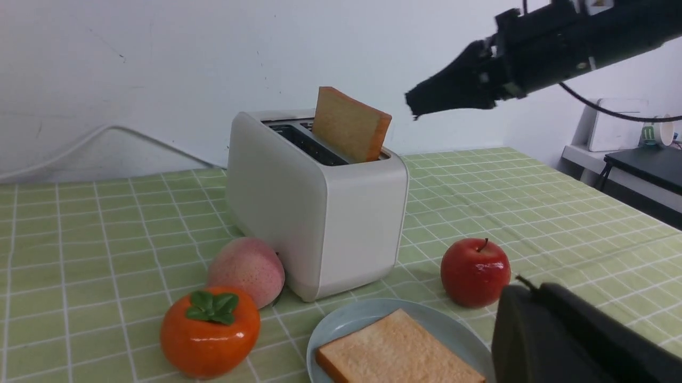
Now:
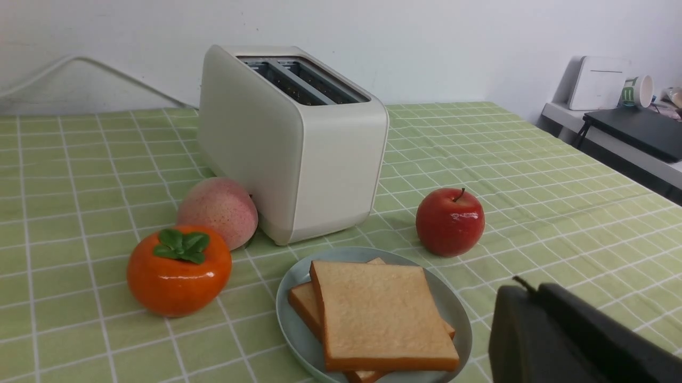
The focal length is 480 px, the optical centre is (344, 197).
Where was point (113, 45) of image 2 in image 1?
[145, 114]
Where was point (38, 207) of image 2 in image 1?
[75, 271]
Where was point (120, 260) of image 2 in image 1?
[153, 322]
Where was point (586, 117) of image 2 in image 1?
[607, 158]
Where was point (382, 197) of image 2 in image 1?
[406, 248]
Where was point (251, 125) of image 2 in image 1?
[276, 186]
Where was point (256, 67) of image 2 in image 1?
[280, 130]
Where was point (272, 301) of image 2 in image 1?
[300, 360]
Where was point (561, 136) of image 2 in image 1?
[583, 178]
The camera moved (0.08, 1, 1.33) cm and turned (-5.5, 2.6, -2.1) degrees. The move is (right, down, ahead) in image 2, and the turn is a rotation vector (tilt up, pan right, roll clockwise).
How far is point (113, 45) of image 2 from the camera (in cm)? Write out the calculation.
In image 1: (145, 114)
Lens distortion: small
Without the rotation = (145, 114) rotated by (5.5, -2.6, 2.1) degrees = (118, 55)
Parallax in y = 55 − 45 = 10 px
Pixels from centre = 55 − 197 = -142 px
Depth = (focal length × move down − pixels from centre × move ahead) ÷ parallax = (480 × 1 − (-142) × 1.33) ÷ 10 = (480 − (-188.86)) ÷ 10 = 668.86 ÷ 10 = 66.9 cm
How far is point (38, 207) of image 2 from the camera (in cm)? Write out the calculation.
In image 1: (75, 271)
Lens distortion: small
Without the rotation = (75, 271) rotated by (5.5, -2.6, 2.1) degrees = (47, 215)
Parallax in x = 47 − 38 = 9 px, too small to triangulate
Depth ≈ 49.9 cm
